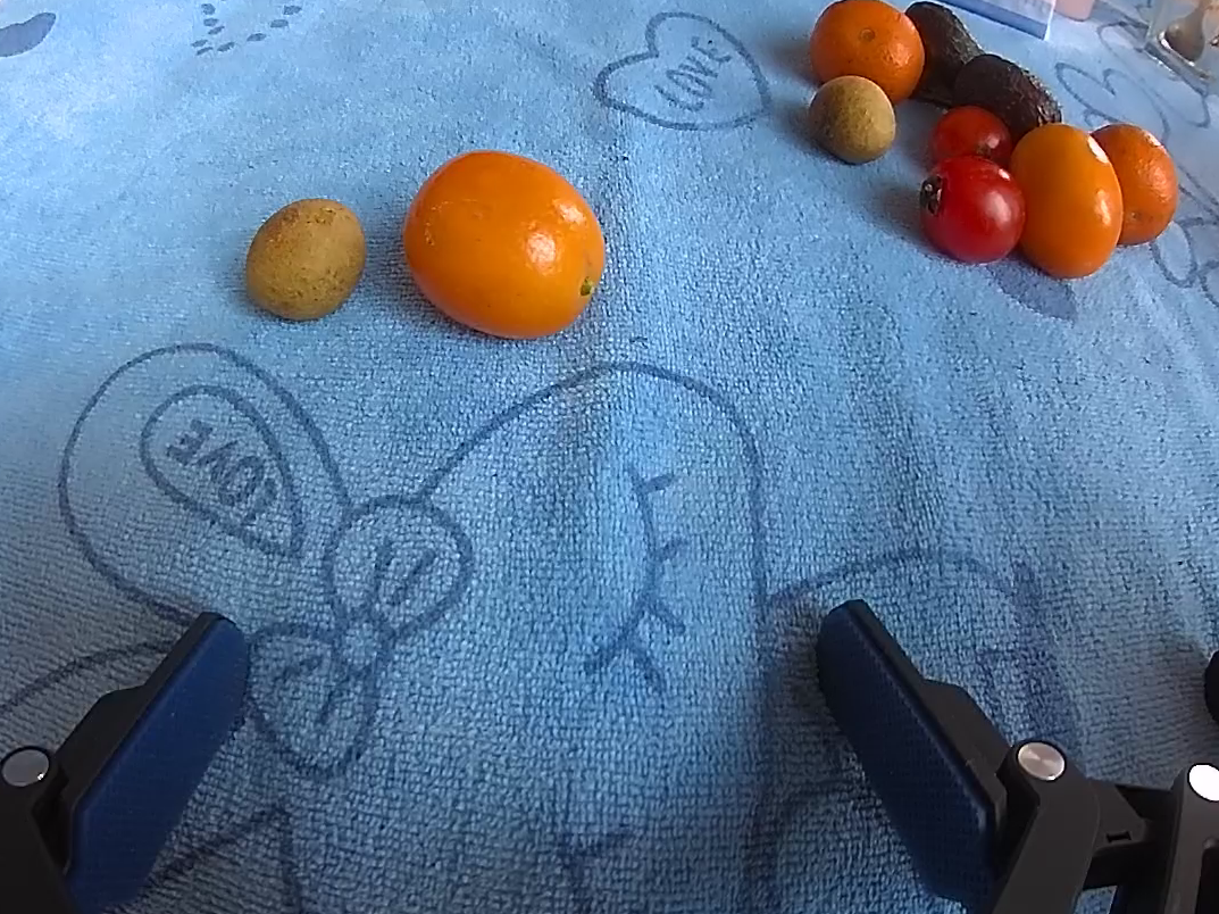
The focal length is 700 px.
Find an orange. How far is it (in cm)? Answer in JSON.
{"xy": [502, 243], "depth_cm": 12.7}
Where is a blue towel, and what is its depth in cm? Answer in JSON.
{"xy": [540, 788], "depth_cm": 9.2}
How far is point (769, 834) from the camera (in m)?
0.09
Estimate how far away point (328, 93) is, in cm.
20.8
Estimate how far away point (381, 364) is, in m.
0.14
